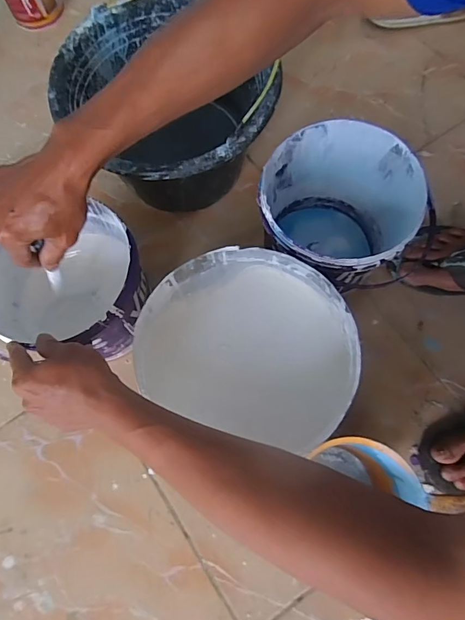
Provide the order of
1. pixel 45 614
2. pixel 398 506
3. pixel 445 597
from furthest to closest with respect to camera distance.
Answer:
pixel 45 614
pixel 398 506
pixel 445 597

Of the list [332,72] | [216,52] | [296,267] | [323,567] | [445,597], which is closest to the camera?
[445,597]

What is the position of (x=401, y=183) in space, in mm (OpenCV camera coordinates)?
(209, -157, 520)

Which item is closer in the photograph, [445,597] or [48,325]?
[445,597]

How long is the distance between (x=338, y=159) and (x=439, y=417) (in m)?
0.379

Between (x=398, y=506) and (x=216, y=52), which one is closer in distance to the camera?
(x=398, y=506)

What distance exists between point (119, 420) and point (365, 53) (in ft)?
2.523

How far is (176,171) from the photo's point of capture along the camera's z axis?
0.495 metres

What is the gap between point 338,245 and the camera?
2.104ft

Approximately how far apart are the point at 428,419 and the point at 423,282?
0.192 metres

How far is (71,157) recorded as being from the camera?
34.0 cm

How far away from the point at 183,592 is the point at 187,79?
0.579 meters

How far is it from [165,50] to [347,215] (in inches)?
16.26

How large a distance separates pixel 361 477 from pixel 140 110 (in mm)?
506

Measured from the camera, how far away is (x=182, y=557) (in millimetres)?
544

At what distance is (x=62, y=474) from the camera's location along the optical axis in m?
0.572

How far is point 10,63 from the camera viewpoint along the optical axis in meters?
0.752

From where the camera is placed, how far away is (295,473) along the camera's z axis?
0.283 m

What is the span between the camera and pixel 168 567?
0.541 metres

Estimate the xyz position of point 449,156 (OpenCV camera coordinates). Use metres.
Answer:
(0.359, -0.255, 0.693)

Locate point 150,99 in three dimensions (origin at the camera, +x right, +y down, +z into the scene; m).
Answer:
(-0.067, -0.170, 0.330)

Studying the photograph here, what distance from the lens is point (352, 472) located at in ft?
1.819
